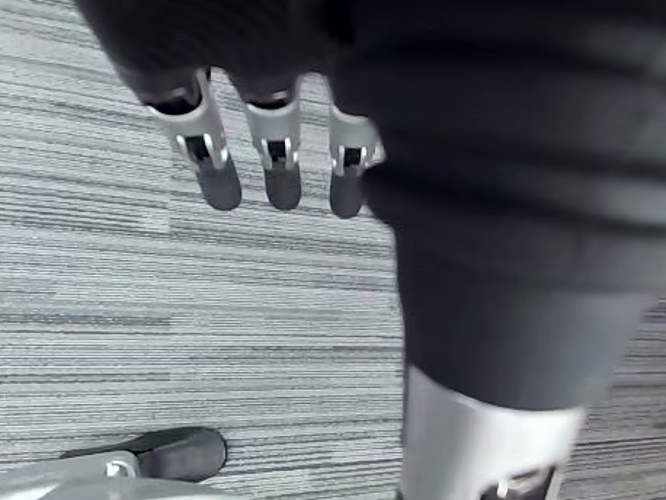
**Question:** How far away does pixel <662, 390> sit from the point where this was shot?
**Answer:** approximately 31.2 inches

**Question:** Quick one: depth of pixel <441, 425>?
**Answer:** approximately 2.3 inches

**Question:** What is the distance between the camera and pixel <387, 410>?
**Answer:** approximately 24.2 inches

**Question:** I'd like the distance from the camera to pixel <649, 414>.
**Answer:** approximately 30.2 inches

**Question:** How far off is pixel <141, 303> from whoever took this picture?
**Answer:** approximately 22.0 inches

**Question:** is pixel <316, 484> further away than 50 inches from cam
**Answer:** nope

